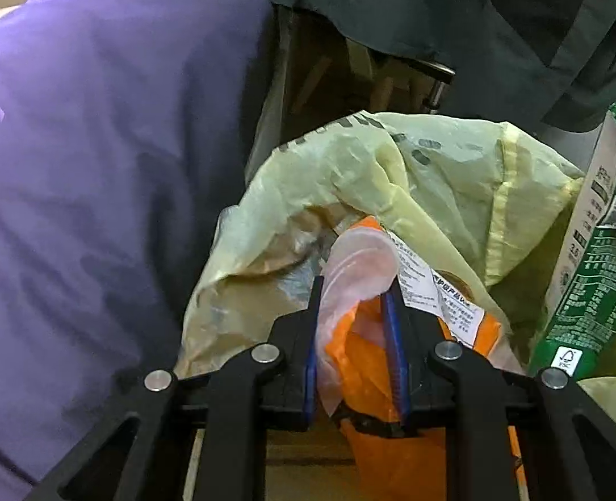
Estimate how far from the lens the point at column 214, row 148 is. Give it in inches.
9.4 in

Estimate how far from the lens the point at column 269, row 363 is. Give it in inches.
3.0 in

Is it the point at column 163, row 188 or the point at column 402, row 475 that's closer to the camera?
The point at column 402, row 475

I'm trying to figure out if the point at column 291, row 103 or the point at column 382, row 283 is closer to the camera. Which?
The point at column 382, row 283

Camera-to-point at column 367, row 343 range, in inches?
3.7 in

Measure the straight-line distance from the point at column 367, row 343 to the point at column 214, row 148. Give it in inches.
7.7 in

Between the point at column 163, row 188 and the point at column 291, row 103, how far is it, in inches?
35.8 in

